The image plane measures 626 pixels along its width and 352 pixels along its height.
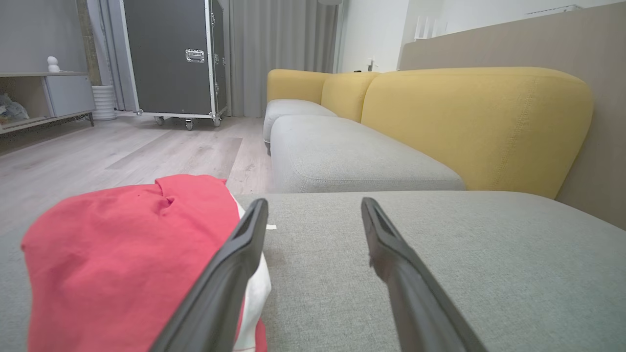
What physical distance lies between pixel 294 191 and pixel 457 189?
20.18 inches

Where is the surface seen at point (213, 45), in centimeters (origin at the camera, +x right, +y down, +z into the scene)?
(-95.9, -136.6, 226.2)

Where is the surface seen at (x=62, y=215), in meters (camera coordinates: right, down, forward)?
(-0.197, 0.022, 0.179)

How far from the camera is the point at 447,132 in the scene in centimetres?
88.1

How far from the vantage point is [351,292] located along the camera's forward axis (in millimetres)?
230

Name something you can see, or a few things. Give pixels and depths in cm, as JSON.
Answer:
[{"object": "black wheeled flight case", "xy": [170, 54], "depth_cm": 209.3}]

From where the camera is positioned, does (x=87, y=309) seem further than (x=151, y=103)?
No

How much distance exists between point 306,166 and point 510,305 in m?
0.534

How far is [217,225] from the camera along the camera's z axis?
203 millimetres

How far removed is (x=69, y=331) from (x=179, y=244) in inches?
3.07

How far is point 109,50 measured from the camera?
9.143ft

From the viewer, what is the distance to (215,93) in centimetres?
239.8

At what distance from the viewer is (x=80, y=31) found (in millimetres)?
2347

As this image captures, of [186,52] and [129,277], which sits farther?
[186,52]

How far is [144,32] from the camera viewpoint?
1987 millimetres

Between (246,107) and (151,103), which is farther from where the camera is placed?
(246,107)

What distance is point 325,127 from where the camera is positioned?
111.4cm

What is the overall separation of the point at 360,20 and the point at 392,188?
98.76 inches
